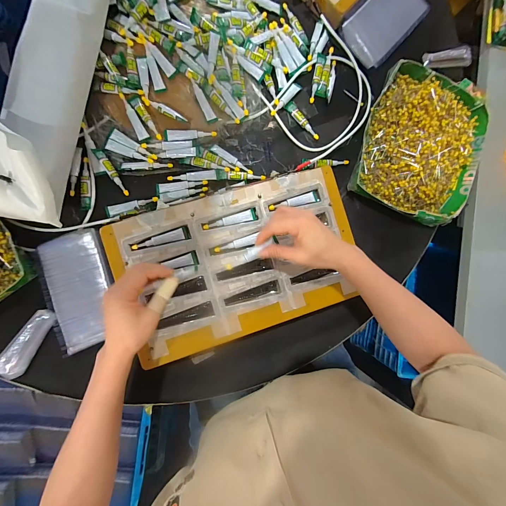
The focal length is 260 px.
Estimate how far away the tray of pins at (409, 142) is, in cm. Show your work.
Edges: (467, 79), (419, 223)
True span ≈ 27.8 cm
Span in pixels = √((467 - 419)² + (223 - 79)²) = 152 px
Depth = focal length × true span / span in pixels = 260 × 27.8 / 152 = 47.6 cm
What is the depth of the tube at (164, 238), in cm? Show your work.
Edges: (129, 245), (189, 231)
True span ≈ 9.5 cm
Span in pixels = √((189 - 129)² + (245 - 231)²) = 62 px
Depth = focal length × true span / span in pixels = 260 × 9.5 / 62 = 39.8 cm
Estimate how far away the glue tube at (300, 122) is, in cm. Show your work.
Edges: (287, 103), (318, 139)
True span ≈ 8.6 cm
Span in pixels = √((318 - 287)² + (139 - 103)²) = 48 px
Depth = focal length × true span / span in pixels = 260 × 8.6 / 48 = 46.6 cm
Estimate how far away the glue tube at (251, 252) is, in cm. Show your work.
Edges: (224, 268), (273, 242)
True span ≈ 8.0 cm
Span in pixels = √((273 - 224)² + (268 - 242)²) = 55 px
Depth = focal length × true span / span in pixels = 260 × 8.0 / 55 = 37.8 cm
